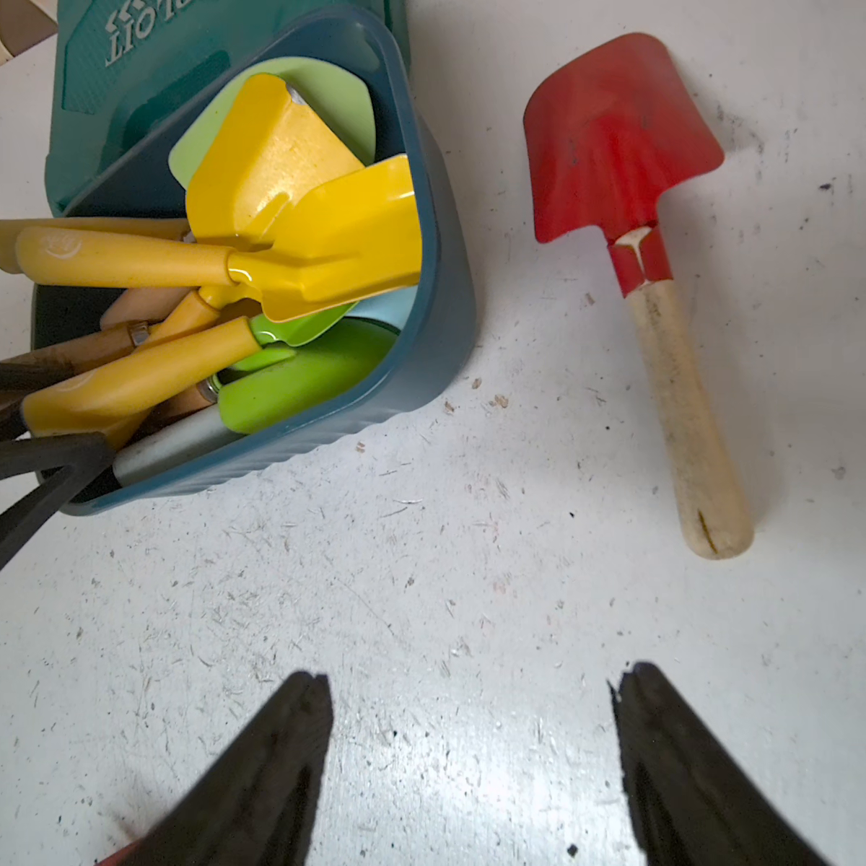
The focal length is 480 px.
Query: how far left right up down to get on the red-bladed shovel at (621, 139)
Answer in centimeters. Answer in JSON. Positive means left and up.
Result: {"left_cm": -5.8, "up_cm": 9.5}
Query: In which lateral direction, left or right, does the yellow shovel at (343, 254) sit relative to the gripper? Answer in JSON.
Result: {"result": "left"}
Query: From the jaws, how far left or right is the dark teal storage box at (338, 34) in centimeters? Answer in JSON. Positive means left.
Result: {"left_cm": 5.5}
